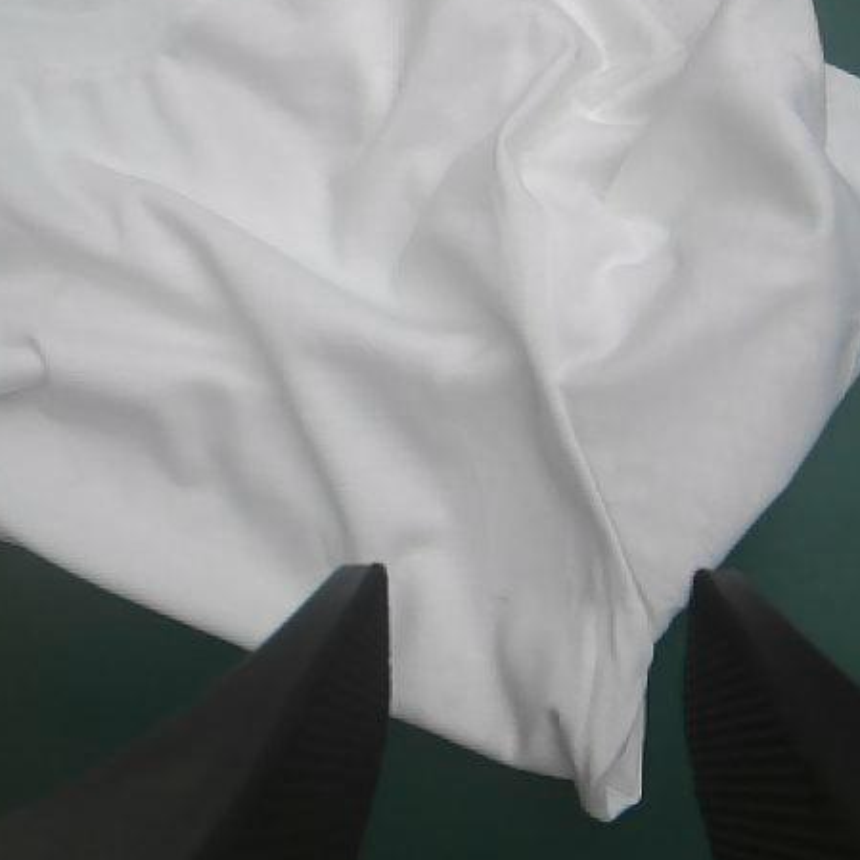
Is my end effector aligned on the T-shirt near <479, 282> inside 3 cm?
yes
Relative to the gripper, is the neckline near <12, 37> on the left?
yes
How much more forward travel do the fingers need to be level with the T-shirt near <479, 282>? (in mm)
Projected onto the approach axis, the distance from the fingertips to the T-shirt near <479, 282> comes to 192 mm.
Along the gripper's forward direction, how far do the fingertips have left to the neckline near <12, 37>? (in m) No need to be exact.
The neckline near <12, 37> lies ahead of the gripper tips, along the gripper axis, by 0.25 m.
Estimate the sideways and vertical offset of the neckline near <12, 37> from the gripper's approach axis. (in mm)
The sideways and vertical offset from the gripper's axis to the neckline near <12, 37> is 182 mm to the left and 69 mm up.
